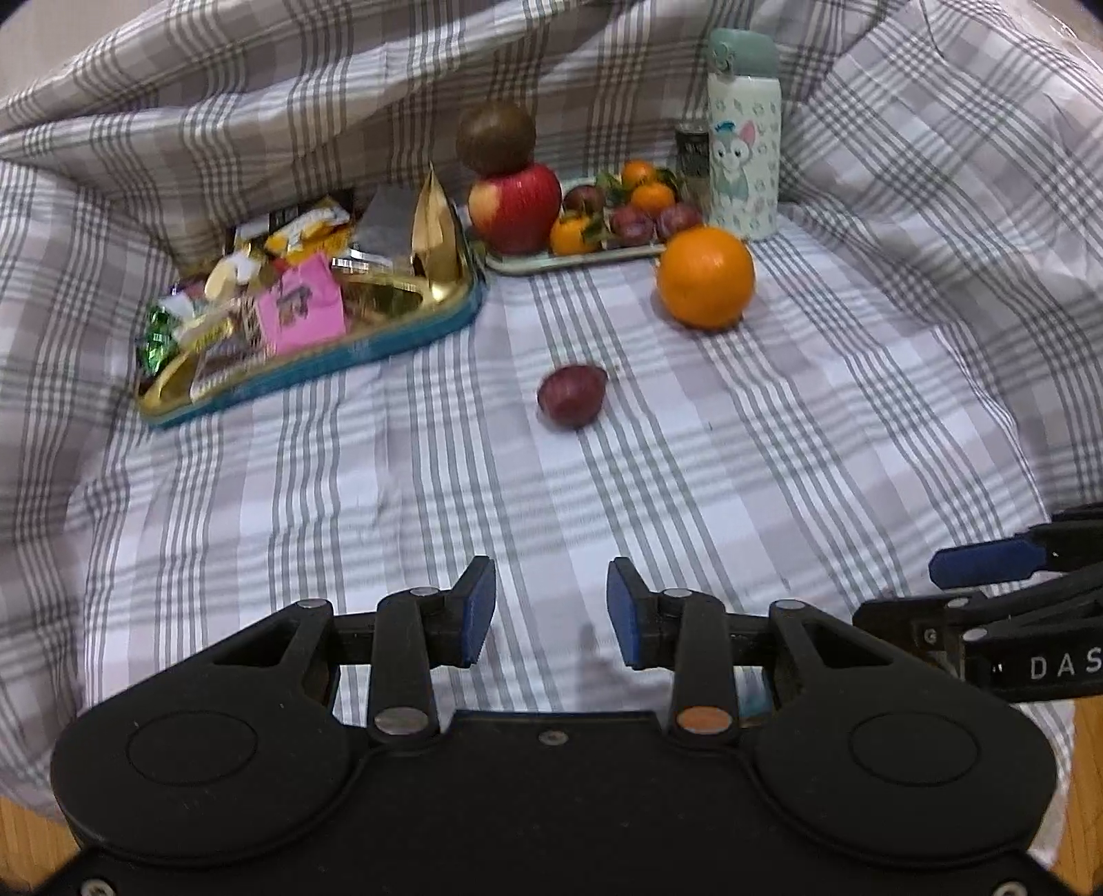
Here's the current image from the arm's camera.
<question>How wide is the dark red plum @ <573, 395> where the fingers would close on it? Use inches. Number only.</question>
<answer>1.6</answer>
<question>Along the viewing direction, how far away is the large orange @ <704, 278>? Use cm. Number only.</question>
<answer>30.7</answer>
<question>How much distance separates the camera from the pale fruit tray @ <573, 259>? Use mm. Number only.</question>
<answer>383</answer>
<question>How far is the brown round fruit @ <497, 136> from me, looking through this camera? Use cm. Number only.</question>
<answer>32.5</answer>
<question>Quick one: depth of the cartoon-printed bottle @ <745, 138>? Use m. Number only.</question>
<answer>0.345</answer>
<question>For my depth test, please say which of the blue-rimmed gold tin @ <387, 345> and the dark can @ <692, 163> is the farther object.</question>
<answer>dark can</answer>
